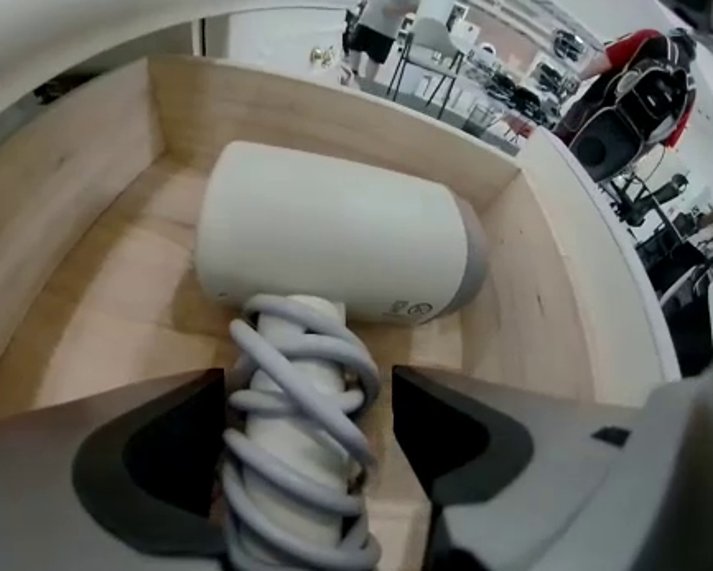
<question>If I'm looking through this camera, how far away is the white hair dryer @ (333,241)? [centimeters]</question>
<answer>About 7.8 centimeters</answer>
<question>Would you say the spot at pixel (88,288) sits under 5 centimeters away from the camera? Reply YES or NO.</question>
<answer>NO</answer>
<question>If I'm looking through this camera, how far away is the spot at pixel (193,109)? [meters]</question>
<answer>About 0.118 meters</answer>
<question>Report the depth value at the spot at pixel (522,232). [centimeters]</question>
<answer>About 13.1 centimeters</answer>
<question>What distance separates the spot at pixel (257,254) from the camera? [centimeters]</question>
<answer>About 7.5 centimeters</answer>
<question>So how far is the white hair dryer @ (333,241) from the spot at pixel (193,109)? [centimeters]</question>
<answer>About 14.9 centimeters</answer>
